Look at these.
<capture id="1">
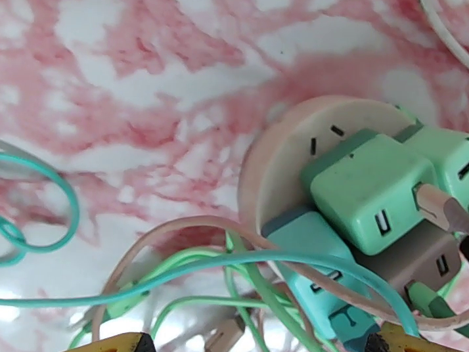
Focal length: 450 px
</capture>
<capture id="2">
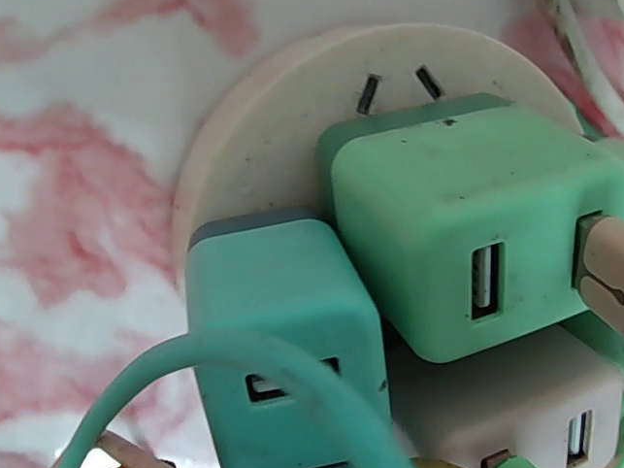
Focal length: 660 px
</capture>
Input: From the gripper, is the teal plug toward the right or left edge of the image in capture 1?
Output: right
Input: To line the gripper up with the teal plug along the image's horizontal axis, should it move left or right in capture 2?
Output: right
